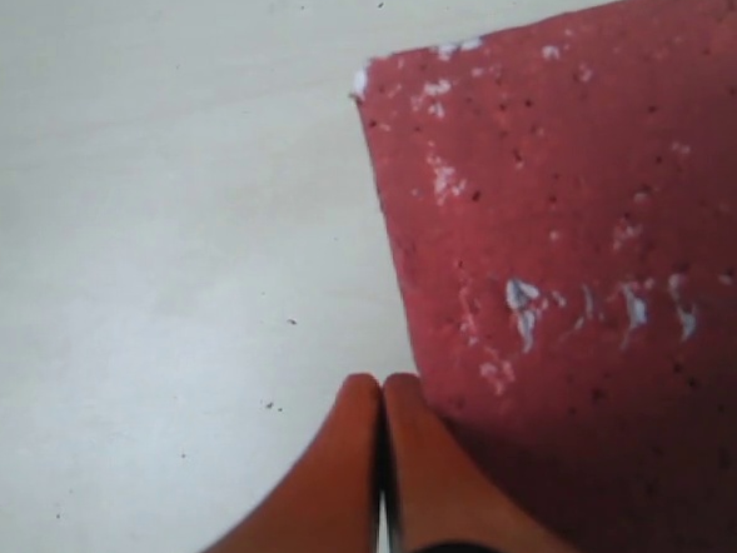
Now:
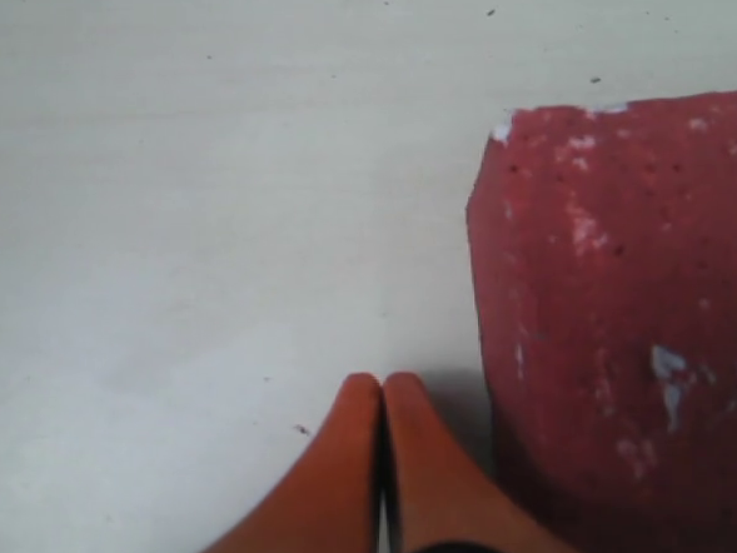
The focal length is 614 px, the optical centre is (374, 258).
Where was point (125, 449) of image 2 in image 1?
[159, 367]
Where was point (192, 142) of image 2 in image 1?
[157, 148]
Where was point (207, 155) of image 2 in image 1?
[170, 157]
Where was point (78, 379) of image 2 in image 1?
[115, 328]
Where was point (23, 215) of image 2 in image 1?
[46, 222]
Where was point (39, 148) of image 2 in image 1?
[45, 170]
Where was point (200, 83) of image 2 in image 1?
[153, 102]
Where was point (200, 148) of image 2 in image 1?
[164, 152]
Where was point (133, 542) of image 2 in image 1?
[177, 422]
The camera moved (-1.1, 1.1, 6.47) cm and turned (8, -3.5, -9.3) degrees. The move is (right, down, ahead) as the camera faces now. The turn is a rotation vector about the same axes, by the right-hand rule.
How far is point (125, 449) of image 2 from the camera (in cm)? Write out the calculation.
In image 1: (159, 367)
Lens distortion: small
With the camera's turn undone = (159, 367) rotated by (-8, 3.5, 9.3) degrees = (172, 421)
Parallax in x = 172 - 125 = 47 px
Pixels from centre = 172 - 374 = -202 px
Depth = (focal length * move right - pixels from centre * move ahead) / parallax = (614 * (-1.1) - (-202) * 6.47) / 47 = (-675.4 - (-1306.94)) / 47 = 631.54 / 47 = 13.4 cm
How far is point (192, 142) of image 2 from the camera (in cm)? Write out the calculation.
In image 1: (157, 148)
Lens distortion: small
With the camera's turn undone = (157, 148) rotated by (-8, 3.5, 9.3) degrees = (215, 207)
Parallax in y = 207 - 142 = 65 px
Pixels from centre = 207 - 258 = -51 px
Depth = (focal length * move down - pixels from centre * move ahead) / parallax = (614 * 1.1 - (-51) * 6.47) / 65 = (675.4 - (-329.97)) / 65 = 1005.37 / 65 = 15.5 cm
